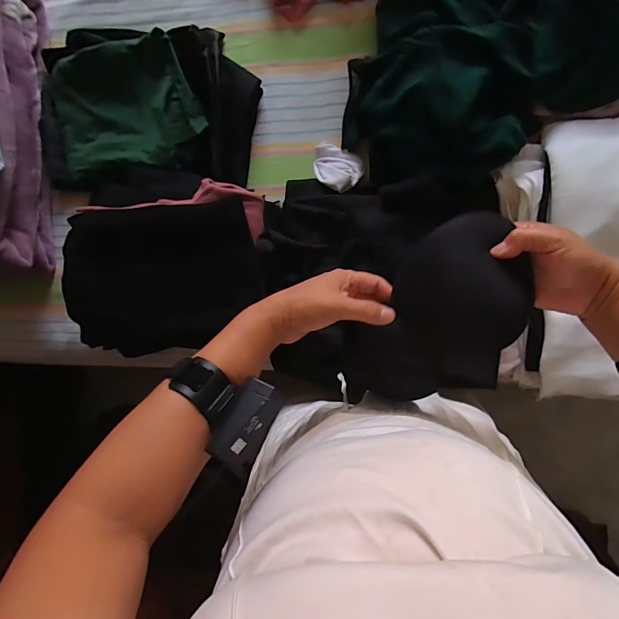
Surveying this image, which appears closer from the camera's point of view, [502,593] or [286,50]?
[502,593]

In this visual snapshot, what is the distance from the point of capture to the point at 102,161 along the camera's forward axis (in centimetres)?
63.3

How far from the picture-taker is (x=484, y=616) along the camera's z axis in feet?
0.60

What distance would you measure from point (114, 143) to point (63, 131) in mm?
103

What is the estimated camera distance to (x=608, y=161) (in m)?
0.49

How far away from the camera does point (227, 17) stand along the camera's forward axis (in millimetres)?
642

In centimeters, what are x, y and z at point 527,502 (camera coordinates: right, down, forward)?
(16.1, 14.2, 27.9)

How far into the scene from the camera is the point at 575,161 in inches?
19.86

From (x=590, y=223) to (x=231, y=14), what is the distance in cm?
64.9

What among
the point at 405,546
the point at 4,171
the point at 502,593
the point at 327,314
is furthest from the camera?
the point at 4,171

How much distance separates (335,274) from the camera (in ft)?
1.29

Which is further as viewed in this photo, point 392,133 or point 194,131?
point 194,131

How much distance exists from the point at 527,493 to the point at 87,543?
1.002 feet

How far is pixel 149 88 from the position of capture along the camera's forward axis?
2.056ft

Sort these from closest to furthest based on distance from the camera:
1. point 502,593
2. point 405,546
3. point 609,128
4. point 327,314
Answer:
1. point 502,593
2. point 405,546
3. point 327,314
4. point 609,128

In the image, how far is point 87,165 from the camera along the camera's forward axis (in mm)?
635

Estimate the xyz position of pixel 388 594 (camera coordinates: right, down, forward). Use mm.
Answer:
(41, 150, 198)

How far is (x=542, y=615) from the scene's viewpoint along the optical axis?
180 millimetres

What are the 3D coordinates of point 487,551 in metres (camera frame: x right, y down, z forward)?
(0.111, 0.151, 0.236)

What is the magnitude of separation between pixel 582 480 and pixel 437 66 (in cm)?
141.9

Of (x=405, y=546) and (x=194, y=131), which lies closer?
(x=405, y=546)

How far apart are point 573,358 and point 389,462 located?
38.5cm

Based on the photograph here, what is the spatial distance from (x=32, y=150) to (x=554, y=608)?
0.86m
